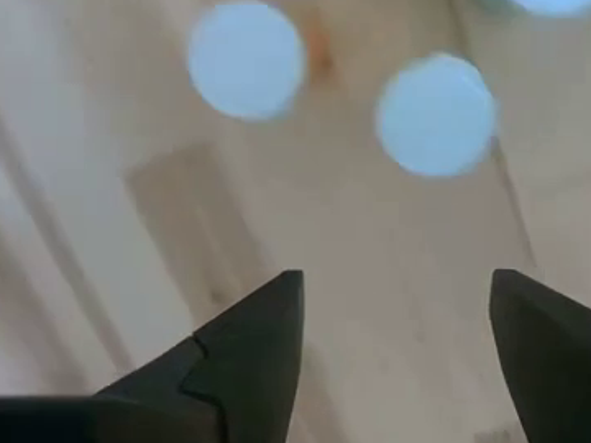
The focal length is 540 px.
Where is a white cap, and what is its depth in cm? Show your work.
Pixel: (435, 114)
Opposite edges: (383, 147), (488, 92)
Size in pixels = sqrt((488 - 383)^2 + (147 - 92)^2) = 119 px
Real size ≈ 2.6 cm
Depth = focal length * real size / size in pixels = 540 * 2.6 / 119 = 11.8 cm
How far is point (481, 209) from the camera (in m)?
0.19
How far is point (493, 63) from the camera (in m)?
0.17
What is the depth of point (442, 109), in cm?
11.8
